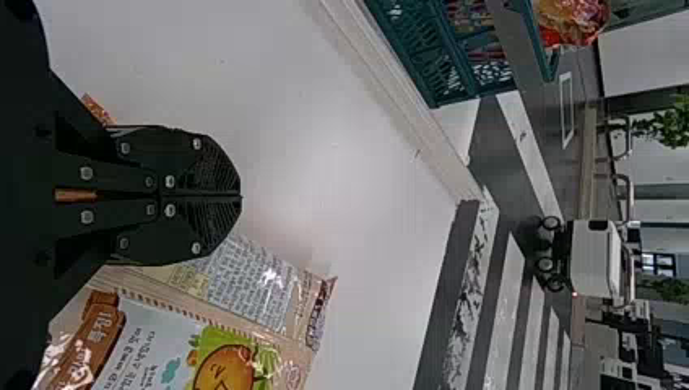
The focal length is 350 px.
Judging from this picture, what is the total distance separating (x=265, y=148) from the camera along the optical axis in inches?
11.70

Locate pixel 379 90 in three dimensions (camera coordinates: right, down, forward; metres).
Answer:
(0.034, -0.120, 0.410)

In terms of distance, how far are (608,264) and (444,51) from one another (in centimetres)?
396.5

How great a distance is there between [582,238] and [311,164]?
4.23 m

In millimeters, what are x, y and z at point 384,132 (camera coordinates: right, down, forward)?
(42, -75, 432)

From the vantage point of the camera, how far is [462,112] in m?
0.60

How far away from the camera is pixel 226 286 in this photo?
0.25 metres

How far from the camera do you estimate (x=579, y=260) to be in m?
3.59

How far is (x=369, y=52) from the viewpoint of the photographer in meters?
0.37

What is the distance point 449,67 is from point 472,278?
7.612ft

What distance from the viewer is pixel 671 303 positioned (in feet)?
35.41

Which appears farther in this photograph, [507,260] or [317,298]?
[507,260]

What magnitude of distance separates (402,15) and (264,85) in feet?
0.66

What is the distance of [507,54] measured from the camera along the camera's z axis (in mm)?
397

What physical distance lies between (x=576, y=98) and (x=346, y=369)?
7510mm

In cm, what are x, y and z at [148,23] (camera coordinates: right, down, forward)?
(-13.2, -11.2, 23.0)

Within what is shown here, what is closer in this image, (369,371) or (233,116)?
(233,116)

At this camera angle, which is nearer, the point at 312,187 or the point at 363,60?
the point at 312,187

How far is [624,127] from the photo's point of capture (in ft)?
22.65

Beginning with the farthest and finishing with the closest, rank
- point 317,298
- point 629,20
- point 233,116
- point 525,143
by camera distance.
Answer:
point 629,20 > point 525,143 > point 317,298 > point 233,116

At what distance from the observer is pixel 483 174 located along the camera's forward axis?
2.74 meters

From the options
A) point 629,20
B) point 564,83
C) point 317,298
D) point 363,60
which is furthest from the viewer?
point 629,20

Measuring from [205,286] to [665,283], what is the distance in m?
14.57
